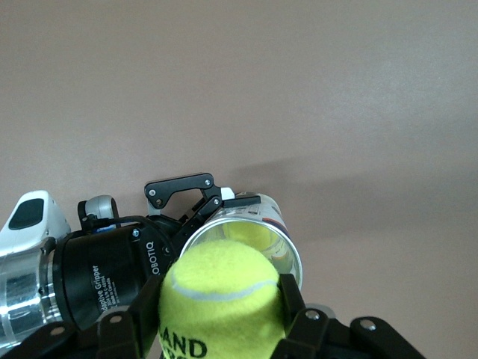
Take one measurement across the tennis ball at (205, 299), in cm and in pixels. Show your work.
Physical span ≈ 5.6 cm
Opposite edges: (159, 299), (281, 299)
Span in pixels = 281 - 159 = 122 px
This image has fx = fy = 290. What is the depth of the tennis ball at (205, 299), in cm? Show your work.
Distance from the camera = focal length × physical span / span in pixels = 290 × 5.6 / 122 = 13.3 cm
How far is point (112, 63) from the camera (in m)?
0.378
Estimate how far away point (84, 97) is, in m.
0.386
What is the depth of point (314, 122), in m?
0.365
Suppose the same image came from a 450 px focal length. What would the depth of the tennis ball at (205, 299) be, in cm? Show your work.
Distance from the camera = focal length × physical span / span in pixels = 450 × 5.6 / 122 = 20.7 cm
